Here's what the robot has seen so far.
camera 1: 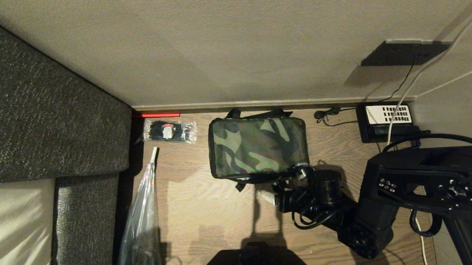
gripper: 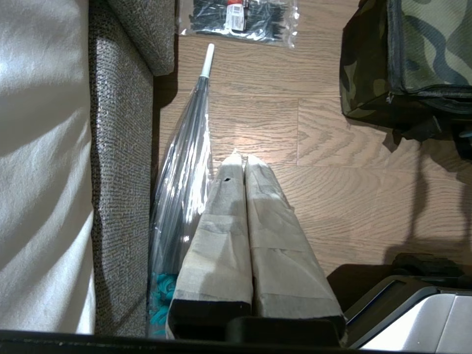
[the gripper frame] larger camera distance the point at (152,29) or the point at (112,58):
The point at (152,29).
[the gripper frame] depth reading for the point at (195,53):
62.7 centimeters.
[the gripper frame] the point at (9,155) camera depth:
16.9 centimeters.
